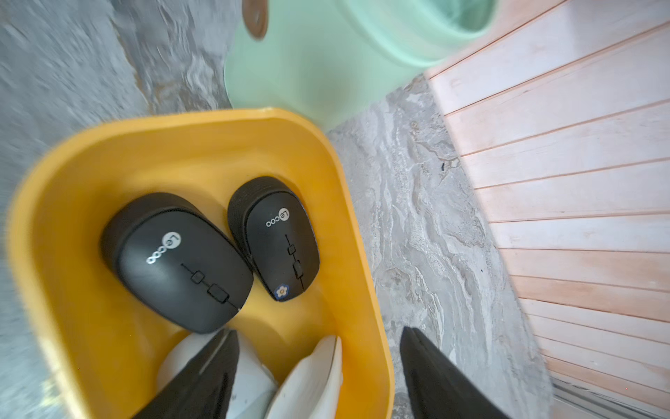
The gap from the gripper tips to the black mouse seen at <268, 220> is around 9.2 centimetres.
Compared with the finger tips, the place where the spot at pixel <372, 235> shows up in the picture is higher.
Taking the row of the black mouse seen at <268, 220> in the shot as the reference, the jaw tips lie below it.
